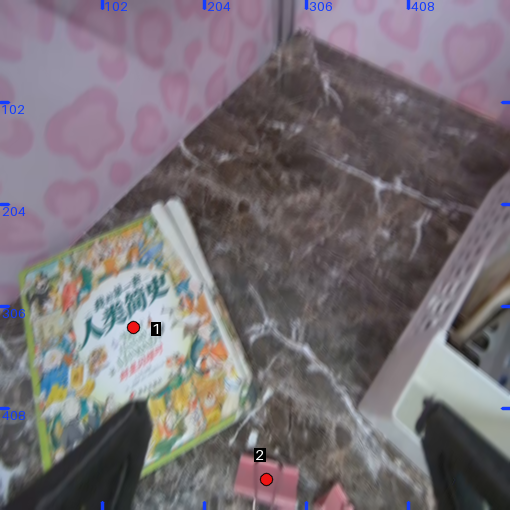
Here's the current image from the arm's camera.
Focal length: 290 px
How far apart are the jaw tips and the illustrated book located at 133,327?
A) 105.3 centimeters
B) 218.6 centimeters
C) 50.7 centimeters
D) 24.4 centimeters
D
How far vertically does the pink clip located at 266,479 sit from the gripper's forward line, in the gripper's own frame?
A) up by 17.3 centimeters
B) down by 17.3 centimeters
B
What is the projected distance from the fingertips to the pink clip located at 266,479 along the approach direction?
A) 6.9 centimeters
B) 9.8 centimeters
A
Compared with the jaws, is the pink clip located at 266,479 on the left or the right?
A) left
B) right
A
